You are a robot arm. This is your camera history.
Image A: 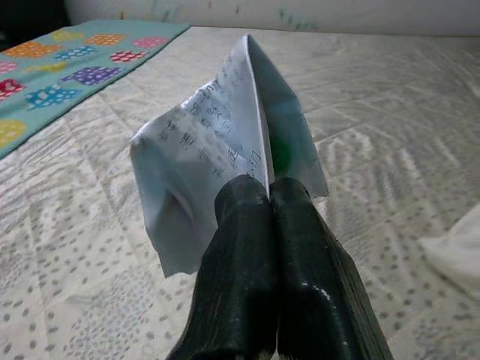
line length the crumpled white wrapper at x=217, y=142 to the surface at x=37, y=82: 0.86 m
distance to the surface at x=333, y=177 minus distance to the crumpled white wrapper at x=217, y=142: 0.34 m
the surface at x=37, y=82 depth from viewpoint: 0.79 m
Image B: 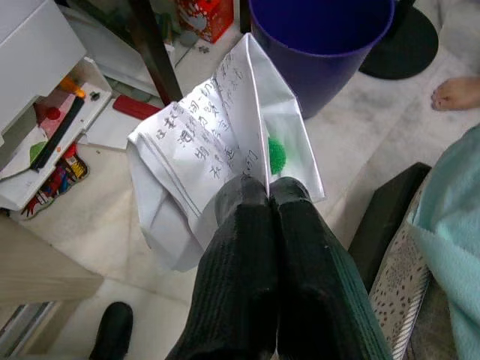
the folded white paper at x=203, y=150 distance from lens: 0.12 m
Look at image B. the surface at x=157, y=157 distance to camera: 0.12 m
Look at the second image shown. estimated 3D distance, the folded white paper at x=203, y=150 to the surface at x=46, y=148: 0.76 m
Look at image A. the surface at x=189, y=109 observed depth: 0.14 m
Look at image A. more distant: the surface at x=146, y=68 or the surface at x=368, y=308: the surface at x=146, y=68
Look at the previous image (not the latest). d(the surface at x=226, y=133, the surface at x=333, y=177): 0.37 m
